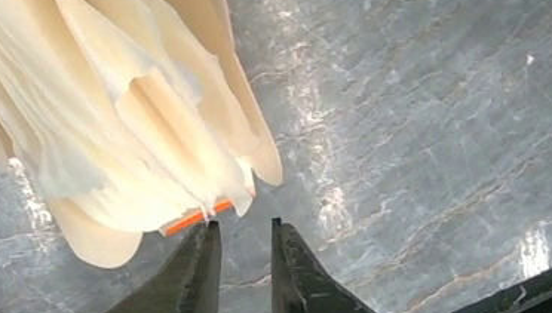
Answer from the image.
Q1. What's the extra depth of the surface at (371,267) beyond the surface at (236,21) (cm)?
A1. About 5.9 cm.

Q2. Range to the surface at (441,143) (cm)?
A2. About 31.9 cm.

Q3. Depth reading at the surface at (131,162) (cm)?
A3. About 15.8 cm.

